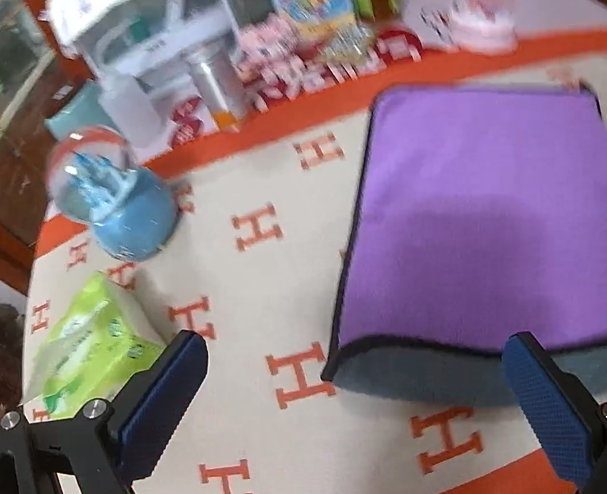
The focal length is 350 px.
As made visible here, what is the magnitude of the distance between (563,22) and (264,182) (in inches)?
23.16

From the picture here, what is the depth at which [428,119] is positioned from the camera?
0.35 meters

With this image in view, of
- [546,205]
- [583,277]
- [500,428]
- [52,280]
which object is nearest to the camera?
[500,428]

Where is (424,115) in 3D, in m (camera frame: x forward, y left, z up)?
(0.351, -0.129, 0.144)

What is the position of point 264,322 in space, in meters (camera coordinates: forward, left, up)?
(0.295, 0.034, -0.064)

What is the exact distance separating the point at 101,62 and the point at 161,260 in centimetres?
34.1

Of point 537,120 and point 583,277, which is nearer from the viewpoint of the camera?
point 583,277

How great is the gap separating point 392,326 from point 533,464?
156mm

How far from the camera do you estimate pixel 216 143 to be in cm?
43.6

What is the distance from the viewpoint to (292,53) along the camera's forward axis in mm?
468

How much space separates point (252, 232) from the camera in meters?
0.35

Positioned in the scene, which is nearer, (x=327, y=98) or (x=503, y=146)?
(x=503, y=146)

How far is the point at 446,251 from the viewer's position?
0.27 m

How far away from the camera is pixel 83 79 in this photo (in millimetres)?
429

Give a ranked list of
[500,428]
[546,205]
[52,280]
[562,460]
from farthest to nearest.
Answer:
[52,280] > [546,205] > [500,428] > [562,460]

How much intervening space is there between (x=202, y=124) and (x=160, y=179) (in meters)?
0.14

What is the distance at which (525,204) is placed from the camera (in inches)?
10.63

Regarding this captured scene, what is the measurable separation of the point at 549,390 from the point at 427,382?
15.6 centimetres

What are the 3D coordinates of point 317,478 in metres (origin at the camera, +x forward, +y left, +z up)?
(0.221, -0.005, -0.170)

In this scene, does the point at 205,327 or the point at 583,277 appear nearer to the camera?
the point at 583,277

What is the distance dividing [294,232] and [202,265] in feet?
0.32

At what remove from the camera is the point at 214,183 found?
1.308ft

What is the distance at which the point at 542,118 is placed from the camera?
0.31m
